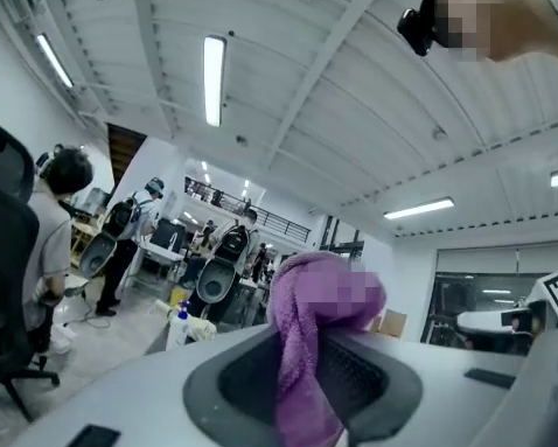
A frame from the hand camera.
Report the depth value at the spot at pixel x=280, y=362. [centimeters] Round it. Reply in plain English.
The range from the camera to the spot at pixel x=280, y=362 is 8 centimeters.
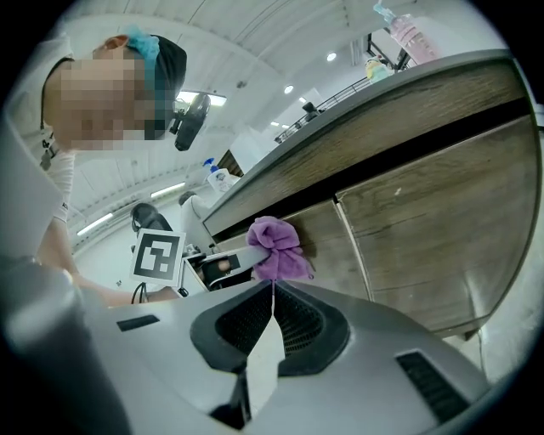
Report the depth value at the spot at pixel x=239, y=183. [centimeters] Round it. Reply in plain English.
The range from the camera to the spot at pixel x=239, y=183 is 22 centimeters.
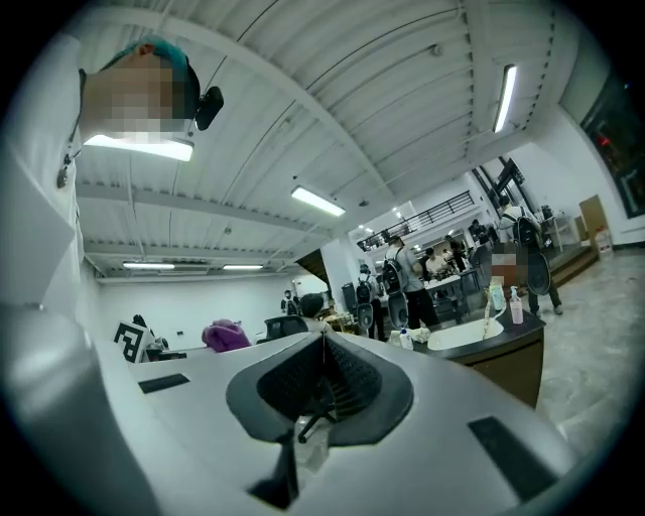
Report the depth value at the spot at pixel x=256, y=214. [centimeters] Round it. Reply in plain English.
The range from the camera to the spot at pixel x=256, y=214 is 255 centimeters.
